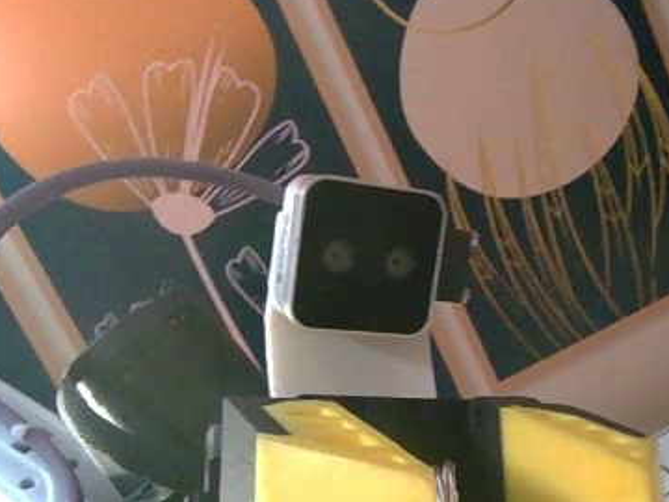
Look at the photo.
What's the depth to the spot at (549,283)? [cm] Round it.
about 76 cm
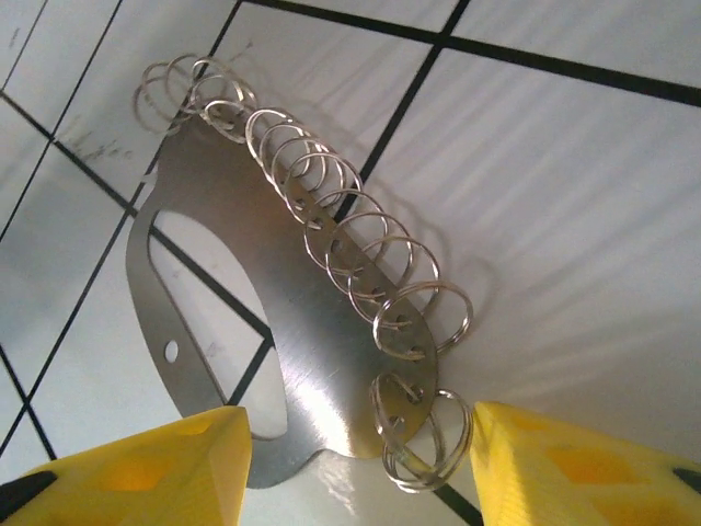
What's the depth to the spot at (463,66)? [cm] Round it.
about 12 cm
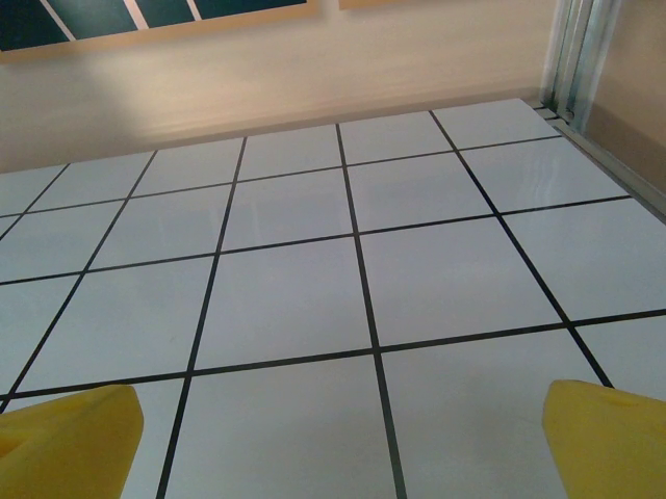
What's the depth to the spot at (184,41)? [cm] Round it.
about 41 cm
